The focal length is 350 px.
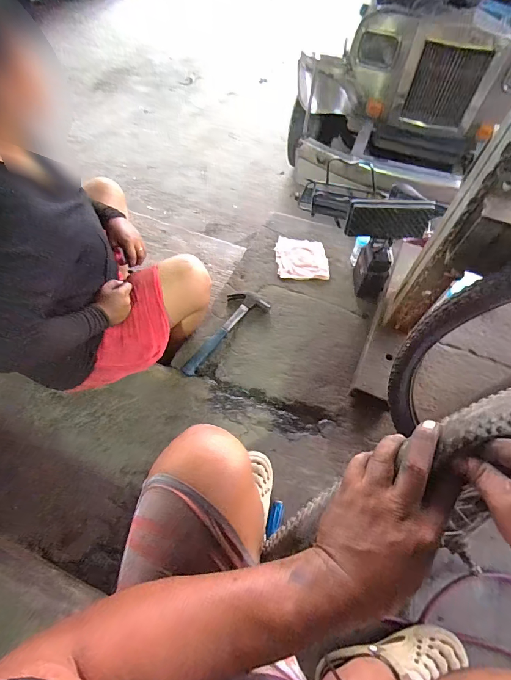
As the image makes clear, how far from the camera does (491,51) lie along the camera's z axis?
5.479 ft

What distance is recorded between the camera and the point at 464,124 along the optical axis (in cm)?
195.5

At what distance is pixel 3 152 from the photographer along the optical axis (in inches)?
22.17

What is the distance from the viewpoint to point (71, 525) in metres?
0.814

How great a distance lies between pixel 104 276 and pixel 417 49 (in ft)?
6.829

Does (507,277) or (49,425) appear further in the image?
(49,425)

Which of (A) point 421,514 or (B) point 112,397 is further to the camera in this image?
(B) point 112,397

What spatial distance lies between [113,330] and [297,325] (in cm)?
54.0

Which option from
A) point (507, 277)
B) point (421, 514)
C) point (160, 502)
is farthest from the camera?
point (507, 277)

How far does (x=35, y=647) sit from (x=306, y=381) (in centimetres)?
81.7

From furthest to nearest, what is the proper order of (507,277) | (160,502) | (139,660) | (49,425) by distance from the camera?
(49,425)
(507,277)
(160,502)
(139,660)

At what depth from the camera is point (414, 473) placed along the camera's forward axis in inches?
12.24

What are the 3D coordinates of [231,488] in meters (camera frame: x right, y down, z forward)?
(-0.026, 0.165, 0.386)

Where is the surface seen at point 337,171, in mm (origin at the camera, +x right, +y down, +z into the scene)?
(477, -988, 2025)

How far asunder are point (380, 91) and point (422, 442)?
2356 mm

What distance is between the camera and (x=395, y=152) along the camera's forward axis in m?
2.212

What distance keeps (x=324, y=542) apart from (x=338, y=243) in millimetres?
1126

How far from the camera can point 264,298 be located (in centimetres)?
110.8

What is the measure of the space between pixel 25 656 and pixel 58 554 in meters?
0.655

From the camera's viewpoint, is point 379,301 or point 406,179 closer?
point 379,301

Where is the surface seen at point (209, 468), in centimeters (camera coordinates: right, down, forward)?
(-5.0, 14.0, 37.8)

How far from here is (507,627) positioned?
0.730m

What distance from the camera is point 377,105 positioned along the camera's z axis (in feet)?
6.776
